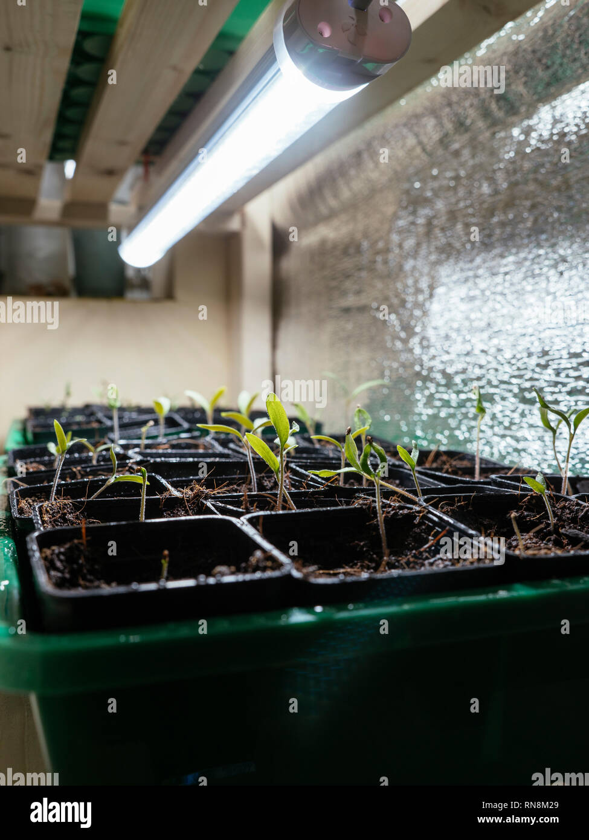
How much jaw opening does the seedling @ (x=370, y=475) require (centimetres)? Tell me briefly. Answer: 2.4 cm wide.
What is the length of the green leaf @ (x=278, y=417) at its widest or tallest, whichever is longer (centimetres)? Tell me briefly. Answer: It's 1.9 cm long.
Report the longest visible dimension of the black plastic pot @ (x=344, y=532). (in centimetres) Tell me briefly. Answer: around 9.0 cm
